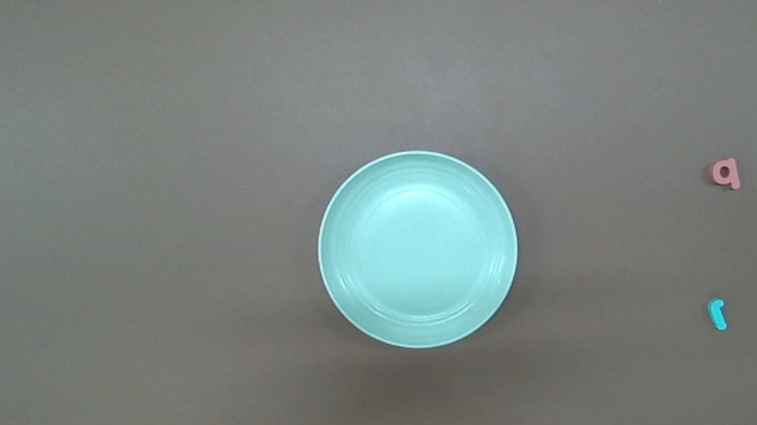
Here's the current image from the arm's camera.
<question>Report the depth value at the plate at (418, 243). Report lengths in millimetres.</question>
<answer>547 mm</answer>
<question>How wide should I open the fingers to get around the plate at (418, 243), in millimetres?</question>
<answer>195 mm</answer>
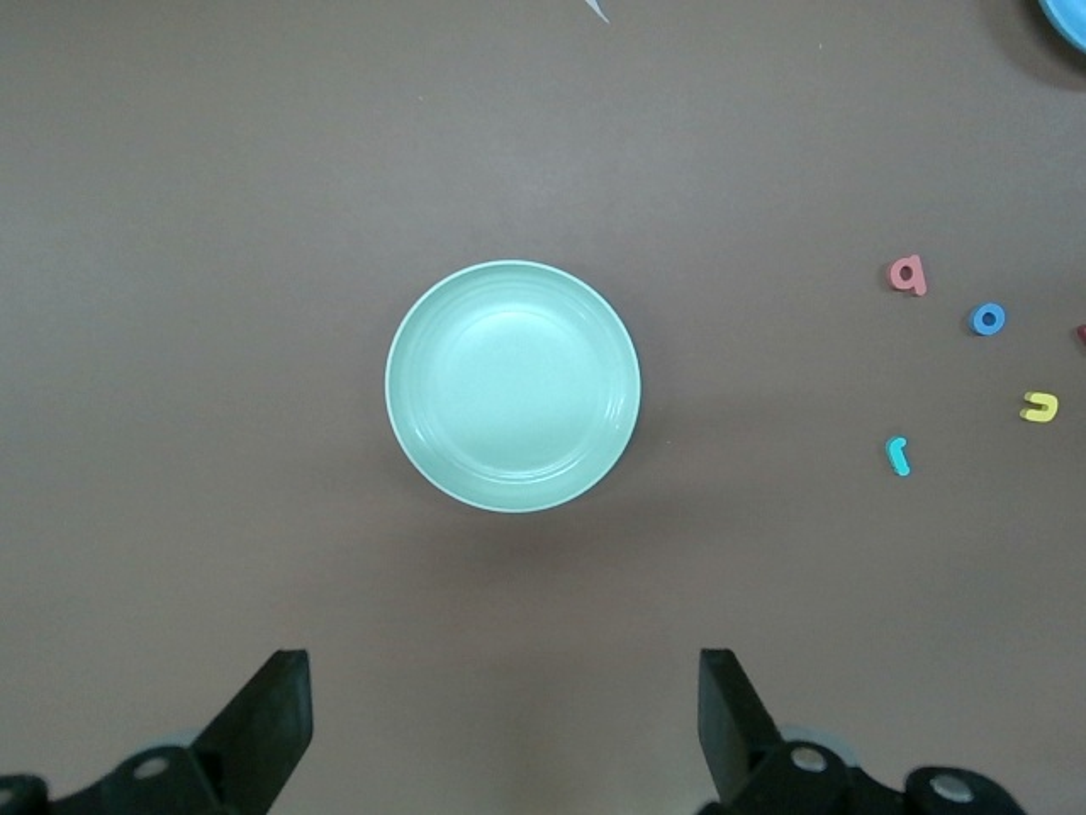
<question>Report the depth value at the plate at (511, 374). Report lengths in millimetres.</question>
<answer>526 mm</answer>
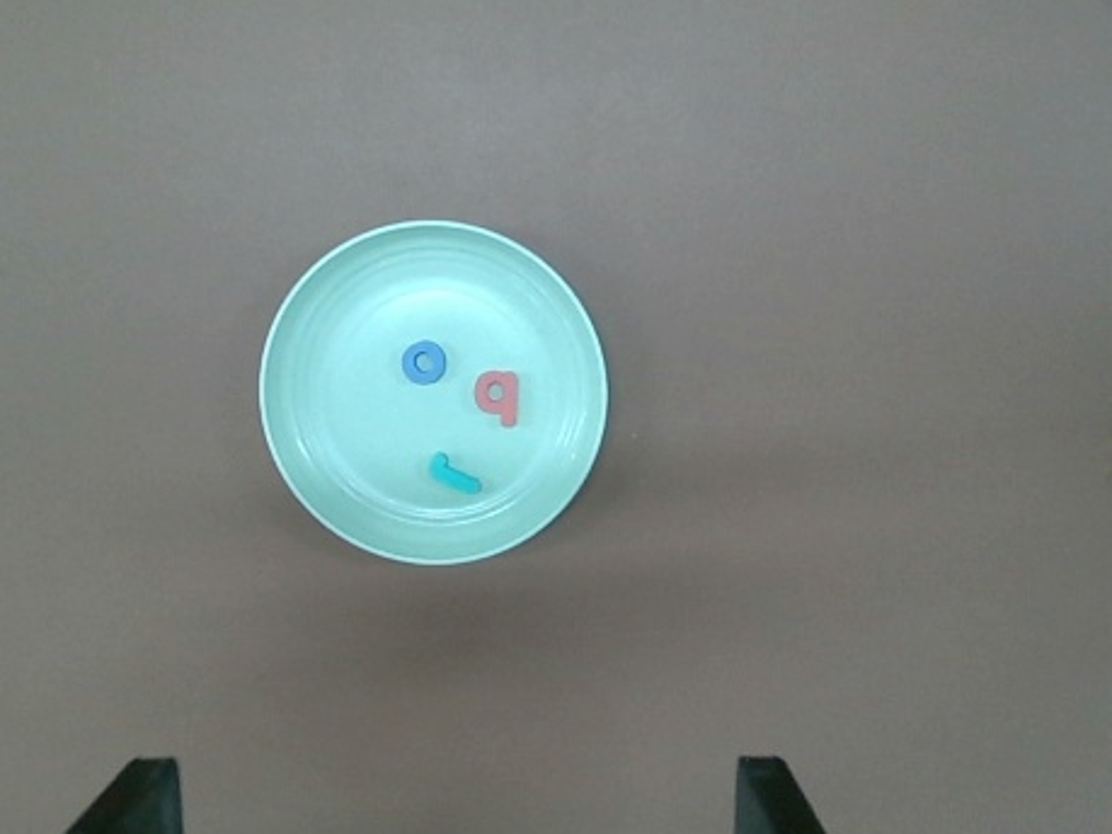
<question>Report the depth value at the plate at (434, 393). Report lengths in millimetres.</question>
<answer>552 mm</answer>
